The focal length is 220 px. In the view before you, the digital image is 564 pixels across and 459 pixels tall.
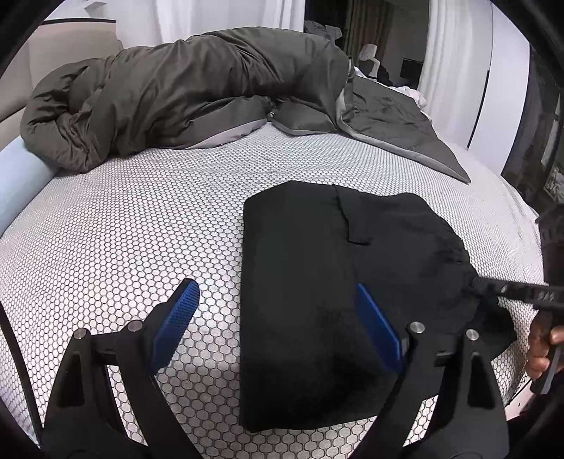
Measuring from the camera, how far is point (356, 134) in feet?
2.017

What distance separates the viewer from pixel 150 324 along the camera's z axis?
0.226 feet

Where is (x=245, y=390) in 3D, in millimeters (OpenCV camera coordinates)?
(-21, 106, 111)

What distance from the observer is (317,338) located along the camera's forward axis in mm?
136

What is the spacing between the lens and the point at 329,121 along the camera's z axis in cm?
62.5

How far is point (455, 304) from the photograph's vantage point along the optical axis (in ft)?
0.437

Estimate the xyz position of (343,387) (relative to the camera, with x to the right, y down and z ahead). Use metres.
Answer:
(0.043, 0.105, 0.109)

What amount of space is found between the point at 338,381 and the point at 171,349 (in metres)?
0.105

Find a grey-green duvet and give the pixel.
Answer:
(176, 99)

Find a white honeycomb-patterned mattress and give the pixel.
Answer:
[123, 230]

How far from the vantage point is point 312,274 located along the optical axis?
0.568ft

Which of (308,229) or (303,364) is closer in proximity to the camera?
(303,364)

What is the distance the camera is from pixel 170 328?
0.245 ft

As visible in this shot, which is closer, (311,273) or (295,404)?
(295,404)

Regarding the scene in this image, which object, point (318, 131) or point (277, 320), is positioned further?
point (318, 131)

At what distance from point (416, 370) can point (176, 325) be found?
9.4 cm

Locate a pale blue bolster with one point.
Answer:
(17,176)

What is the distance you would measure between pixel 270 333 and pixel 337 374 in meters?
0.055

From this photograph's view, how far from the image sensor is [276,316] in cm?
14.9
